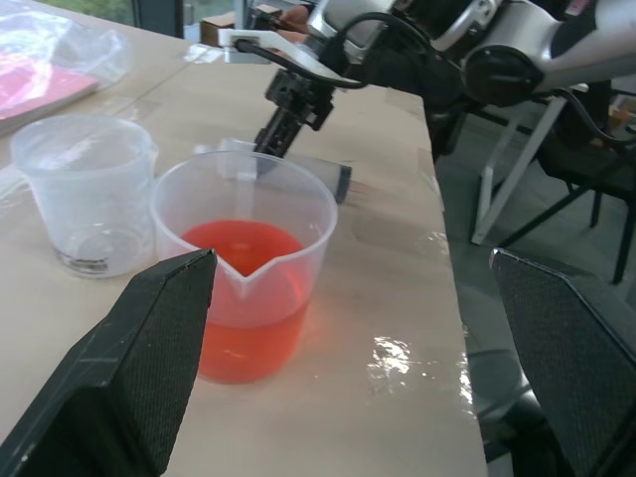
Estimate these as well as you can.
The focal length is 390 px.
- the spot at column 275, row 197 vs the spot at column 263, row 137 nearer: the spot at column 275, row 197
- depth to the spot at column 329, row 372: 23.9 centimetres
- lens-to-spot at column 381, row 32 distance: 28.7 centimetres
